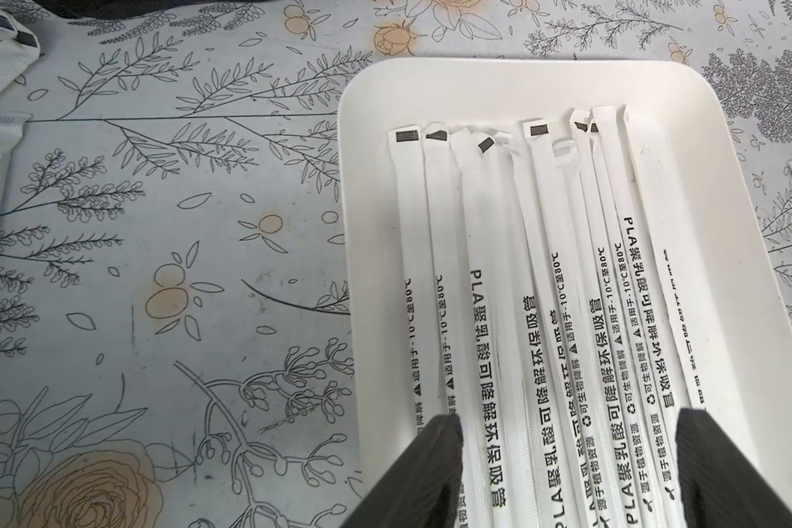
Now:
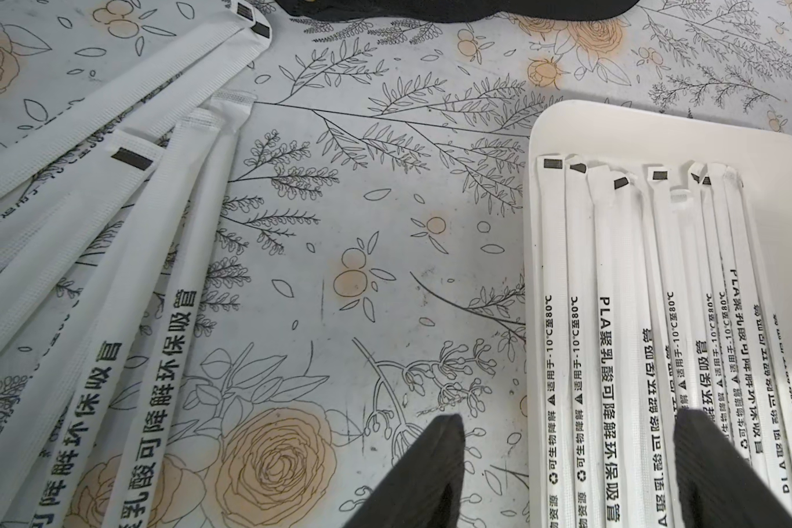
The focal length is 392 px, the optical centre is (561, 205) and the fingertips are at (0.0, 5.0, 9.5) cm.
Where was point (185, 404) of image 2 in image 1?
out of view
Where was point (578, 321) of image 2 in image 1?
[445, 301]
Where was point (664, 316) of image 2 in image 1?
[549, 279]
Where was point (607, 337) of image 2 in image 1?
[481, 312]
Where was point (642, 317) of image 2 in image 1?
[522, 284]
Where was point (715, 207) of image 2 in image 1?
[606, 154]
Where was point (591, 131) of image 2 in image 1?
[435, 91]
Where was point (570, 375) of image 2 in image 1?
[439, 360]
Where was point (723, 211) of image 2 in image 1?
[615, 157]
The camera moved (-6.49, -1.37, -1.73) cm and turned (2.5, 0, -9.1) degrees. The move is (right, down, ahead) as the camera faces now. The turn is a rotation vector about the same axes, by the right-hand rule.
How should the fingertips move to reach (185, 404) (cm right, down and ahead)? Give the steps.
Match in image 1: out of view, so can't triangulate
Depth by eye: about 13.6 cm
Right of the camera: about -13.1 cm
Down from the camera: about 6.5 cm
From the fingertips = (right, down, depth) - fingertips = (-13.1, 6.5, 13.6) - (0.0, 5.0, 9.5) = (-13.1, 1.5, 4.1) cm
Would the fingertips close on that exact spot? no
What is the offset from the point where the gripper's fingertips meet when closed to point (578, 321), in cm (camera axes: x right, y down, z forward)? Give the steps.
Match in image 1: (445, 301)
Lens distortion: small
With the camera's turn undone = (445, 301) rotated by (-2.5, 0, 9.1) degrees = (429, 299)
Shift in x = 429 - 578 = -149 px
Pixels from centre = 429 - 561 = -132 px
Depth = (focal length * move right - pixels from centre * move ahead) / shift = (392 * (-6.49) - (-132) * (-1.73)) / (-149) = (-2544.08 - 228.36) / (-149) = -2772.44 / (-149) = 18.6 cm
Right of the camera: about 0.8 cm
Down from the camera: about 5.1 cm
From the fingertips = (right, down, depth) - fingertips = (0.8, 5.1, 18.6) - (0.0, 5.0, 9.5) = (0.8, 0.1, 9.1) cm
Would the fingertips close on that exact spot? no
